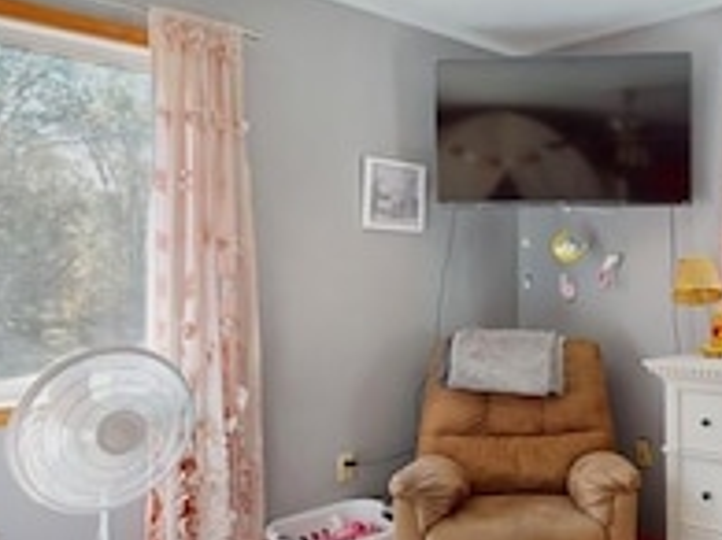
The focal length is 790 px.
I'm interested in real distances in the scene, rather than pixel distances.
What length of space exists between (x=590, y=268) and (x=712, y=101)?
0.93 metres

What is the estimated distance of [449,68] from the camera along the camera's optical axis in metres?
3.31

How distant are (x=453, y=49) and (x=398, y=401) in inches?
62.2

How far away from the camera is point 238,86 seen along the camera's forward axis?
2.96m

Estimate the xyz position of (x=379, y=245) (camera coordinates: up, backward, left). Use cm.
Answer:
(10, -339, -14)

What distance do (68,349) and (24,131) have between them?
2.20 feet

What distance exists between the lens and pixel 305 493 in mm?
3200

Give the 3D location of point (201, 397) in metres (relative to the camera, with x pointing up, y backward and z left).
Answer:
(-0.42, -2.87, 0.45)

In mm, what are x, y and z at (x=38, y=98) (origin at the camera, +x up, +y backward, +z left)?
(522, -2811, 883)

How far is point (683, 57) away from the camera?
2.83 meters

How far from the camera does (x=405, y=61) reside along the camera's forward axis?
3.44 meters

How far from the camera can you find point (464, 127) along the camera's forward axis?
3286 mm

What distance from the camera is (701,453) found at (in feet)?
7.93

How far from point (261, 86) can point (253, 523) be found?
1549 millimetres

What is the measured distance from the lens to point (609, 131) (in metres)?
2.99

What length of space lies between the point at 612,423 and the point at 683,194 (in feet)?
3.25

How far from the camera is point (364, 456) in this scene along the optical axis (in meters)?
3.34

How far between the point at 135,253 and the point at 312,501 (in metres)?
1.12
